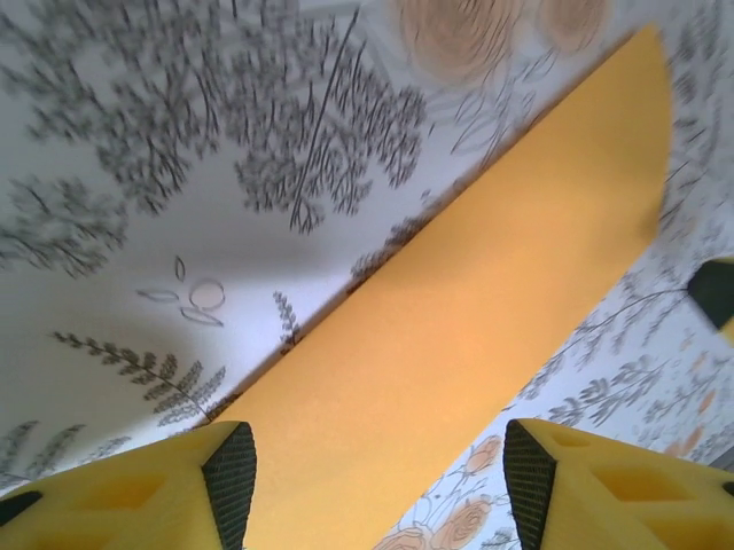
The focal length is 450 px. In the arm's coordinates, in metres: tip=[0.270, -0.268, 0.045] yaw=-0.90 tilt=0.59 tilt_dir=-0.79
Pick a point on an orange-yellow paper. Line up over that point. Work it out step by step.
Orange-yellow paper: at (388, 390)
Where the gripper would land: (313, 369)
Error right in the image: about 0.023 m
Error up in the image: about -0.016 m
Image right, in the arm's axes = (cos(yaw), sin(yaw)) = (cos(-0.90), sin(-0.90)) = (0.622, -0.783)
Image up, in the arm's axes = (-sin(yaw), cos(yaw)) = (0.783, 0.622)
Move = error right * image right + error up * image up = 0.023 * (0.622, -0.783) + (-0.016) * (0.783, 0.622) = (0.002, -0.028) m
Target = tip + move = (0.270, -0.268) + (0.002, -0.028) = (0.272, -0.296) m
Length of the move = sqrt(0.002^2 + (-0.028)^2) = 0.028 m
Lined up to begin with (within 0.02 m)? 0.028 >= 0.02, so no
